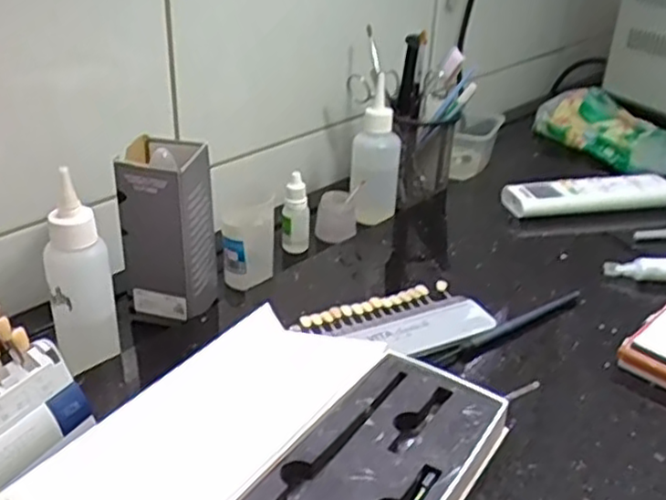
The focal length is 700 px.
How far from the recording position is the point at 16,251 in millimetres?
544

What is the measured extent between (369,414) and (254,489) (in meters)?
0.086

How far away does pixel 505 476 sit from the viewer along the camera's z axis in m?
0.390

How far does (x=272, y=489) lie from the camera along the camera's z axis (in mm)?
350

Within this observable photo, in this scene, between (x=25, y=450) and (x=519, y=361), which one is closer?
(x=25, y=450)

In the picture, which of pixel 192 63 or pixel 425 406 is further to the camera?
pixel 192 63

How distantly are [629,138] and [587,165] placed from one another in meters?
0.065

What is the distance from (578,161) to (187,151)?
51.9 cm

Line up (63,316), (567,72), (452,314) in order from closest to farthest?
(63,316) → (452,314) → (567,72)

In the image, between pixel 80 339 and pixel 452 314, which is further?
pixel 452 314

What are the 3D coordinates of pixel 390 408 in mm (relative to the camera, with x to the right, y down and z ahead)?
(33, 92, 406)

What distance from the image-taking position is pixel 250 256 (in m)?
0.576

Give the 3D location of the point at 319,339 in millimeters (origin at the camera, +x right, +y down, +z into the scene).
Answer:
(-9, 61, 475)

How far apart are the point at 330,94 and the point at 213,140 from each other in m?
0.170

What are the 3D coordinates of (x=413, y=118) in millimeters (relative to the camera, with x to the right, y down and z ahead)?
(78, -127, 675)

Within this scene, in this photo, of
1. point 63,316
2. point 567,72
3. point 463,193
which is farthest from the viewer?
point 567,72

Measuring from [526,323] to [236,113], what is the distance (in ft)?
1.431

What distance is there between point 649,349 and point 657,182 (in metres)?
0.244

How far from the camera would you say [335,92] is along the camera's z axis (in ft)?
2.392

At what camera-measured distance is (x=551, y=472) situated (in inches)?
15.53

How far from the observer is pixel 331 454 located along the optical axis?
0.379 meters

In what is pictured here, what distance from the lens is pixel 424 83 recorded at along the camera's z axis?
0.641 m

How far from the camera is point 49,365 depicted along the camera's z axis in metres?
0.394
